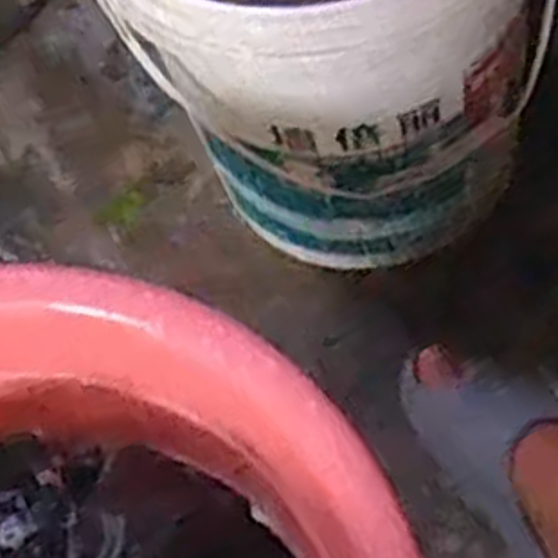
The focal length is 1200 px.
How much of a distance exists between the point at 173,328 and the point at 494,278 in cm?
45.8

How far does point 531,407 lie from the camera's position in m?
0.87

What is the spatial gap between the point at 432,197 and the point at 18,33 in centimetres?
48.8

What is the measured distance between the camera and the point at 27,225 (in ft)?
3.50

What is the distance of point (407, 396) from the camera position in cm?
89.9

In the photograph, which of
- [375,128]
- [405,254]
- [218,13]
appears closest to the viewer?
[218,13]

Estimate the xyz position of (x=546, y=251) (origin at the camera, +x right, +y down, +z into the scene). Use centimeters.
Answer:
(23.3, -2.4, 103.4)

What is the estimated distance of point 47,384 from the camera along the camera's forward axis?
2.217 ft

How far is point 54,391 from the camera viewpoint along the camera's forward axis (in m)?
0.68

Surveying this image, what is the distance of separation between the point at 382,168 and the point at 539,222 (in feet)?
0.83

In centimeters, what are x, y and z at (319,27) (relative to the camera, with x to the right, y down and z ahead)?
(2.4, -14.9, 70.2)

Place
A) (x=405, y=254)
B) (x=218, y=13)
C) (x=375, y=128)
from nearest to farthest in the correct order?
(x=218, y=13), (x=375, y=128), (x=405, y=254)

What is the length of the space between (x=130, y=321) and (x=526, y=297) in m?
0.48

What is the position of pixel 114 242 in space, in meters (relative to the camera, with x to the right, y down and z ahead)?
(-0.143, -0.033, 1.049)

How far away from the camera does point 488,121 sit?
85.5 cm

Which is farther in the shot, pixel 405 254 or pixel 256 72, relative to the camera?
pixel 405 254

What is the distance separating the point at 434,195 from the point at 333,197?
79mm

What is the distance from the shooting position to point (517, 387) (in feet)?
2.86

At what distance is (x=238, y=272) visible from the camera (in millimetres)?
1007

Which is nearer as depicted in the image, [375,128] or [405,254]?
[375,128]

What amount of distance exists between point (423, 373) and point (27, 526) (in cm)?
38.6

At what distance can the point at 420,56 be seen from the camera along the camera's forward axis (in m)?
0.74

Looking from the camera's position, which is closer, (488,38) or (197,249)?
(488,38)
